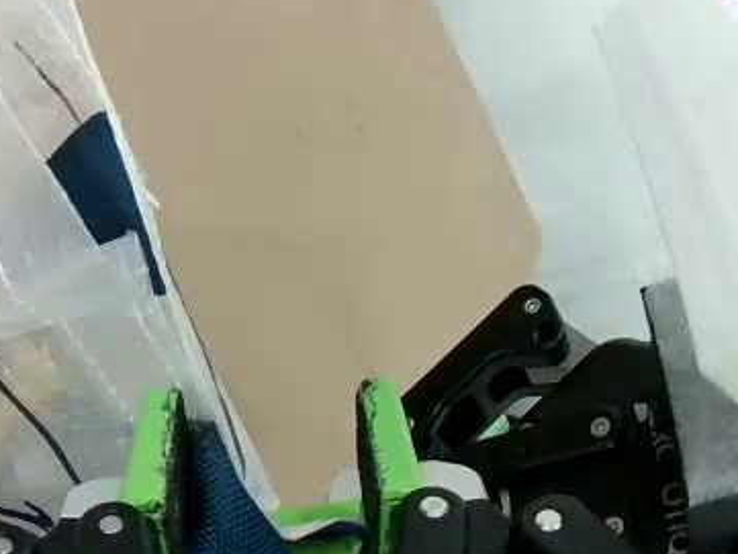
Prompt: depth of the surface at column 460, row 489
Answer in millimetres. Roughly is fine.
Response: 124

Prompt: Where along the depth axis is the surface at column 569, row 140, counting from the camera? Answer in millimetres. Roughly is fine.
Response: 1401

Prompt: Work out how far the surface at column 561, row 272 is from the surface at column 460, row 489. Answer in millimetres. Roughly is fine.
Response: 1516

